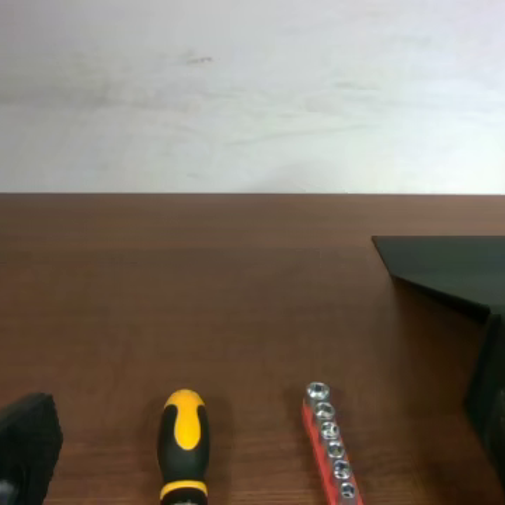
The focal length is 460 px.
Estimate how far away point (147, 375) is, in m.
0.330
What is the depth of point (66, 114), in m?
0.544
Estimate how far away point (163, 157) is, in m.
0.583
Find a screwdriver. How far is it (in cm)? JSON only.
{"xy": [184, 439], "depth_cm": 25.0}
